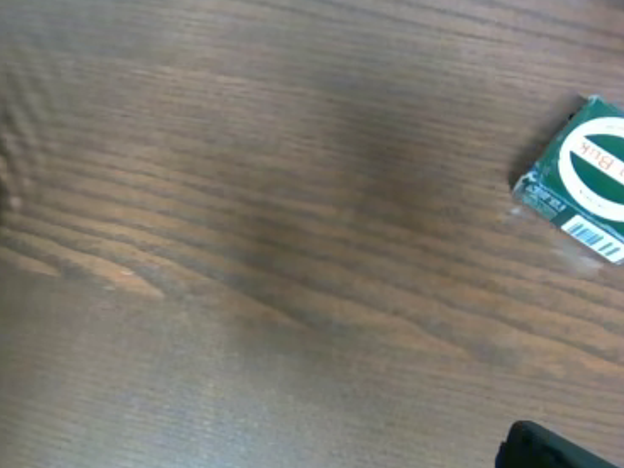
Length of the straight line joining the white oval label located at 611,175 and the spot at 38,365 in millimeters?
It's about 312 mm.
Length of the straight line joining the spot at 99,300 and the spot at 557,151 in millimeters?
It's about 253 mm.
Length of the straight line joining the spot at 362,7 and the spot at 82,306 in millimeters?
It's about 251 mm.
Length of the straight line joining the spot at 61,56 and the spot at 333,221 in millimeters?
It's about 205 mm.
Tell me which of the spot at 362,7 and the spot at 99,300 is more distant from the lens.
The spot at 362,7 is farther.
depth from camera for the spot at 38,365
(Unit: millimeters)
Somewhere near 275 mm.
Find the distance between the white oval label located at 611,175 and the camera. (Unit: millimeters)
The depth is 302 mm.
